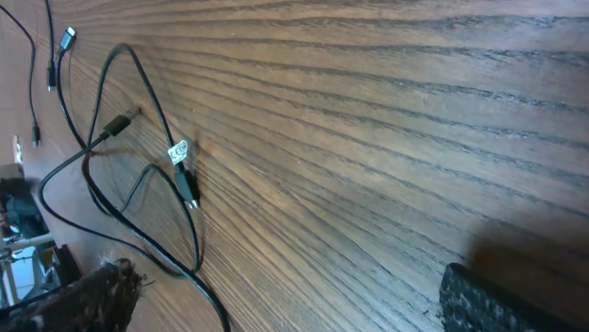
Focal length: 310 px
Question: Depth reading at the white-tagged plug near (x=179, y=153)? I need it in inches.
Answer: 8.1 in

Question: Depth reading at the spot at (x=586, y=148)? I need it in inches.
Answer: 3.1 in

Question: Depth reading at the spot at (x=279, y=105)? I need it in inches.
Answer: 5.8 in

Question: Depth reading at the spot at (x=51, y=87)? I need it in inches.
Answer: 16.9 in

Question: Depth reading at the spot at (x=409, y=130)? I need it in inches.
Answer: 4.3 in

